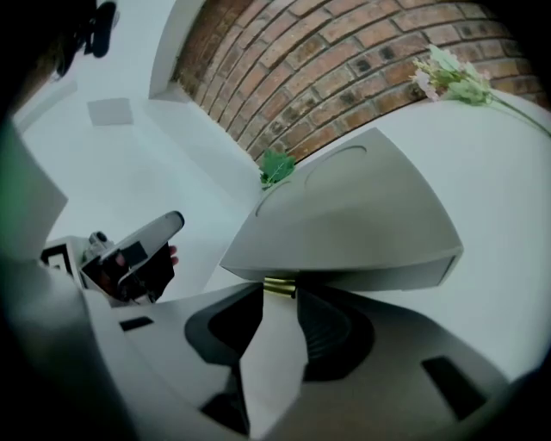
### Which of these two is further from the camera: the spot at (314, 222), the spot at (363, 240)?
The spot at (314, 222)

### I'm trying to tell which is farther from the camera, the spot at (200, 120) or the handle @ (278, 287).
The spot at (200, 120)

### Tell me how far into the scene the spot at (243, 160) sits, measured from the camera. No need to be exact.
52 centimetres

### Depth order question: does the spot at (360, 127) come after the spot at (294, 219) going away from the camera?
Yes

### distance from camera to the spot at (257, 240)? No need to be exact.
15 centimetres

